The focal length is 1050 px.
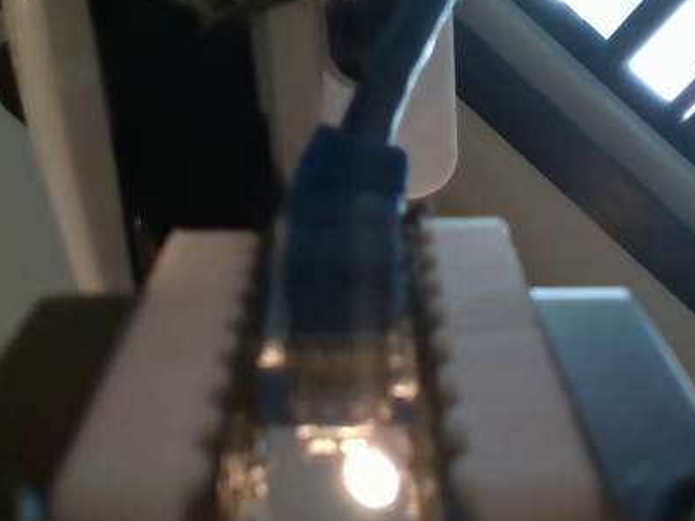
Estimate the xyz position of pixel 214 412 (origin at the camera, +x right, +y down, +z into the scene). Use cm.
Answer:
(-1.0, 1.2, 8.1)

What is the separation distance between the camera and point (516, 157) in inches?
99.18

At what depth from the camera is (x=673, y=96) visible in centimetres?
253.4

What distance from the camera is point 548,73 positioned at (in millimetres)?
2422

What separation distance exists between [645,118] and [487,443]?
2571 mm

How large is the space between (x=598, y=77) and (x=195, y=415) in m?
2.554

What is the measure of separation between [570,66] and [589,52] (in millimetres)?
115

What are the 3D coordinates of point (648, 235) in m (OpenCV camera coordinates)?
(0.705, -0.059, 2.479)

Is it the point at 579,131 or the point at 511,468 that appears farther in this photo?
the point at 579,131

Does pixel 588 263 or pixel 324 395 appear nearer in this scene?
pixel 324 395

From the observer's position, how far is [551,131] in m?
2.462

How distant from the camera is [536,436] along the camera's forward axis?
76mm

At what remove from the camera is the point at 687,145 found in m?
2.536

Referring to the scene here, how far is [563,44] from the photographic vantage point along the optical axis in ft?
8.244

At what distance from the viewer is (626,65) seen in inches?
99.23

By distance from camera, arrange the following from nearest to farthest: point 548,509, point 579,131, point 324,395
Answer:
1. point 548,509
2. point 324,395
3. point 579,131
